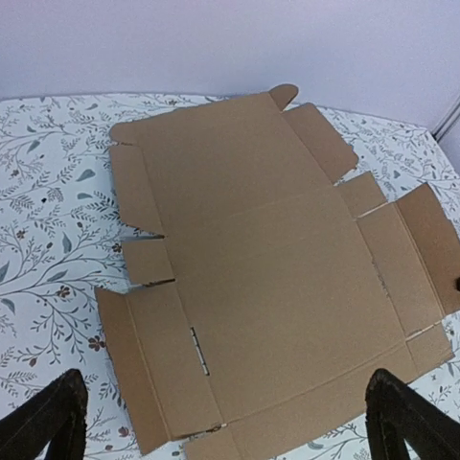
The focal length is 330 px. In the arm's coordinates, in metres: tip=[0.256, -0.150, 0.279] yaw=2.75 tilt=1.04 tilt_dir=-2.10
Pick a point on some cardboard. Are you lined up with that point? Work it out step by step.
Cardboard: at (298, 283)
Where the gripper would land, going straight down: (167, 408)
Offset right in the picture: about 0.150 m
Offset up in the picture: about 0.154 m
Picture right, in the arm's axes = (cos(yaw), sin(yaw)) = (cos(2.75), sin(2.75)) = (-0.924, 0.382)
Picture up, in the arm's axes = (-sin(yaw), cos(yaw)) = (-0.382, -0.924)
Move = offset right * picture right + offset up * picture up = 0.150 * (-0.924, 0.382) + 0.154 * (-0.382, -0.924) = (-0.197, -0.085) m
Goal = tip + move = (0.256, -0.150) + (-0.197, -0.085) = (0.059, -0.235) m
Distance to move = sqrt((-0.197)^2 + (-0.085)^2) = 0.215 m
Lined up (within 0.02 m)? 0.215 >= 0.02, so no
